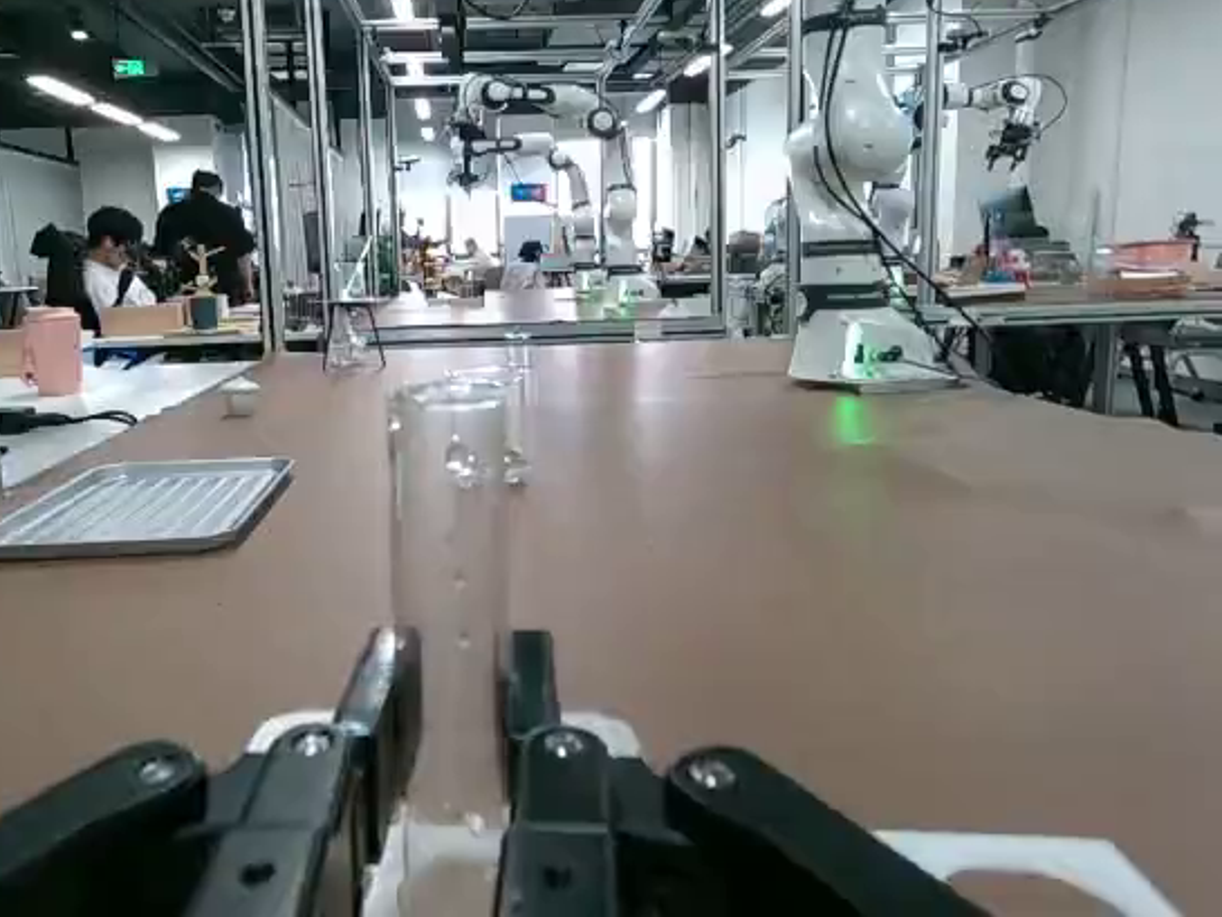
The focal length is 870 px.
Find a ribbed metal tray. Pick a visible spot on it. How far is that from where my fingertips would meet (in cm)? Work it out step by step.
Where the fingertips would meet: at (462, 673), depth ≈ 15.6 cm
Ribbed metal tray: at (149, 507), depth ≈ 72.1 cm
Ahead = object depth - fingertip depth = 72.1 - 15.6 = 56.5 cm
Right of the fingertips ≈ -29.0 cm
Down from the fingertips ≈ 4.6 cm
Distance = √(ahead² + right² + down²) = √(56.5² + (-29.0)² + 4.6²) = 63.7 cm
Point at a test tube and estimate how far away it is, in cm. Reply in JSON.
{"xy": [447, 424], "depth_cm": 13.6}
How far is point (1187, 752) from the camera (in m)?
0.341
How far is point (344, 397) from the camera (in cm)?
130.3
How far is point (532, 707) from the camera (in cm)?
12.1
